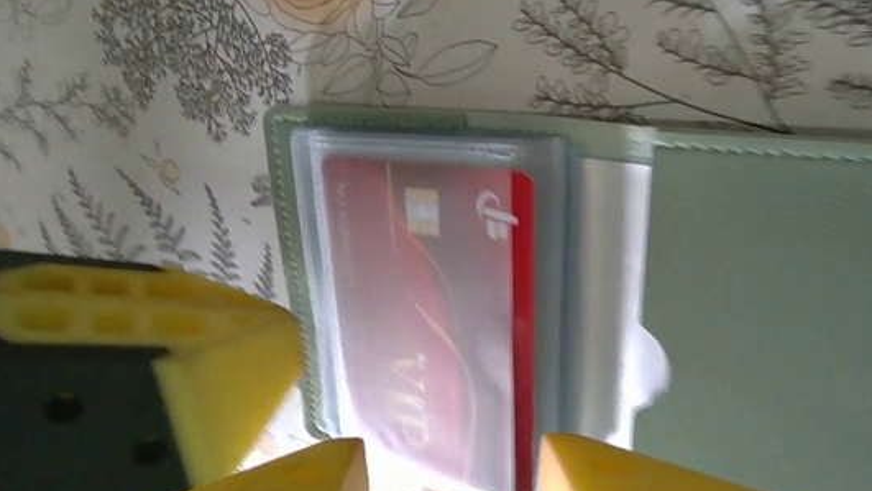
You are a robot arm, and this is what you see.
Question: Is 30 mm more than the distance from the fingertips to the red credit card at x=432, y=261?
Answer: no

